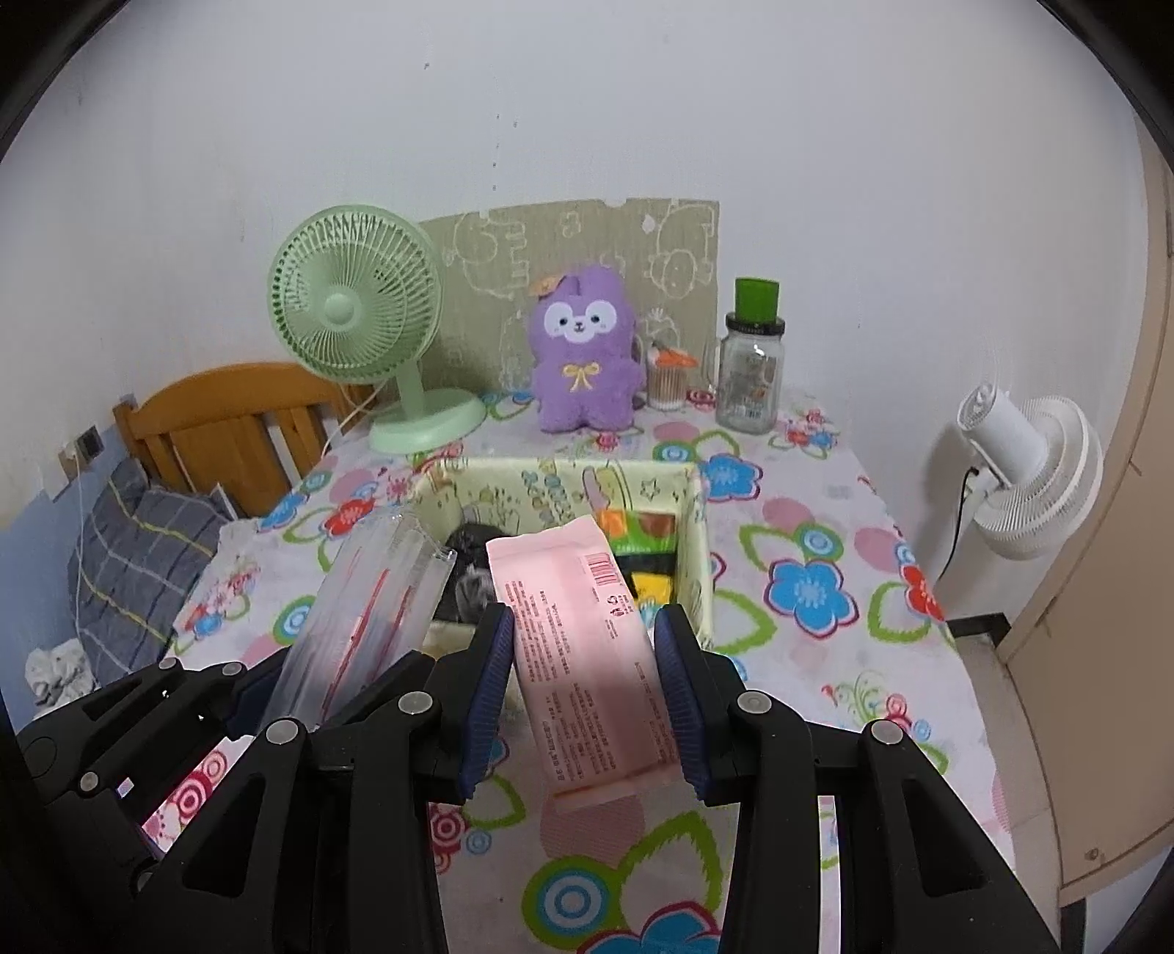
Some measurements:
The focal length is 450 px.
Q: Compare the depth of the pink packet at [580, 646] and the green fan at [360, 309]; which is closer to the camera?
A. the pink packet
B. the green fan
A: A
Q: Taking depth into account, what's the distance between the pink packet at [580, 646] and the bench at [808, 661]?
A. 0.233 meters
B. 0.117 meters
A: A
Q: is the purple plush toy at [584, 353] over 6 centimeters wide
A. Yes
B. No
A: A
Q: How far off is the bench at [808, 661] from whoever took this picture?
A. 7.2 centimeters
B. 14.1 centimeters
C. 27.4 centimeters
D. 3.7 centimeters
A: C
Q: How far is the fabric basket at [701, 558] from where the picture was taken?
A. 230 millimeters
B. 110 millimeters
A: A
